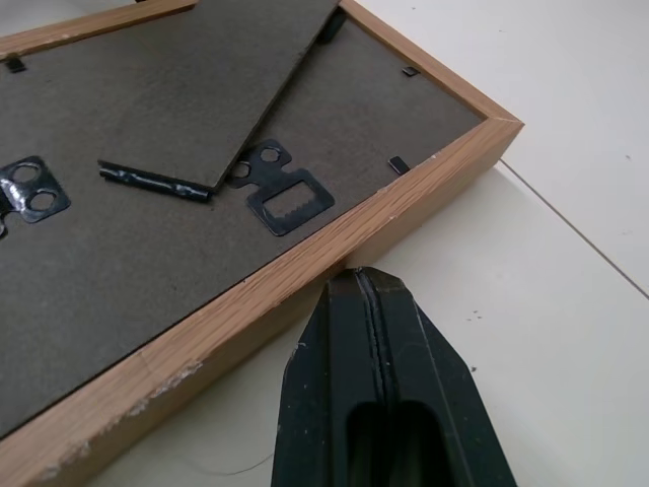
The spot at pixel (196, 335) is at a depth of eight centimetres.
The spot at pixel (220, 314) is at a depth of eight centimetres.
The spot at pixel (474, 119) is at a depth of thirteen centimetres.
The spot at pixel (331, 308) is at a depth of seven centimetres.
